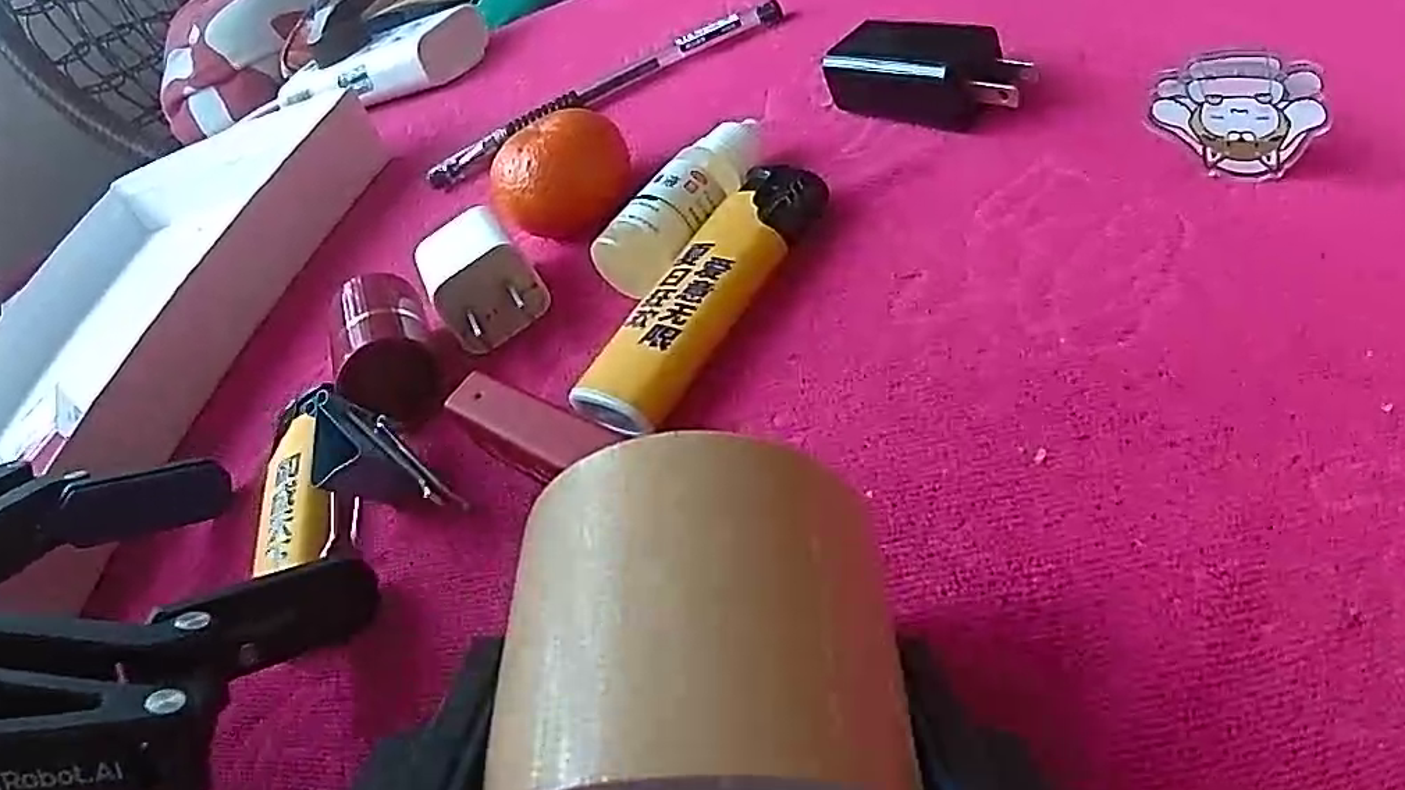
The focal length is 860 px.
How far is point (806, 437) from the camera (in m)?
0.165
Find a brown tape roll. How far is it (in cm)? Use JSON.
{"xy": [704, 711], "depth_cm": 8.0}
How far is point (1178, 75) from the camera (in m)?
0.161
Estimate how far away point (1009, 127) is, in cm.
20.3
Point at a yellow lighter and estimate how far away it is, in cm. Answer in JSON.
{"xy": [719, 271], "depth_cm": 18.7}
